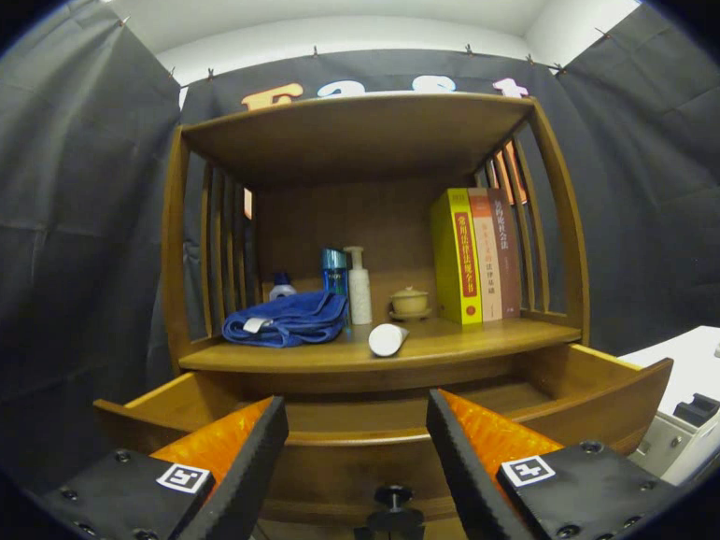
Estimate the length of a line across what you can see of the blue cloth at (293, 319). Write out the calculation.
Real size ~ 20.1 cm
Opposite edges: (222, 328), (343, 313)
Apparent size = sqrt((343 - 222)**2 + (328 - 313)**2) = 122 px
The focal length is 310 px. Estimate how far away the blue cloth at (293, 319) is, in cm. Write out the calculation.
Depth = focal length * real size / apparent size = 310 * 20.1 / 122 = 51.1 cm
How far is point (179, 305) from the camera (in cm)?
38.9
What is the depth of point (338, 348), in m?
0.43
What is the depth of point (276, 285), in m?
0.68
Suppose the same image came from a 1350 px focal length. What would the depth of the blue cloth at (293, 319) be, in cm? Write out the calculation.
Depth = focal length * real size / apparent size = 1350 * 20.1 / 122 = 222.4 cm
